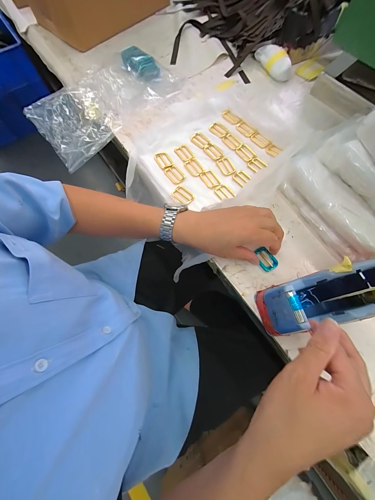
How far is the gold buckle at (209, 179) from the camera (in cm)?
43.6
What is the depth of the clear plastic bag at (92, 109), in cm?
52.1
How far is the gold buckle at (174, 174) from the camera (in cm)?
44.1
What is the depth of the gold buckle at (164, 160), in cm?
45.4
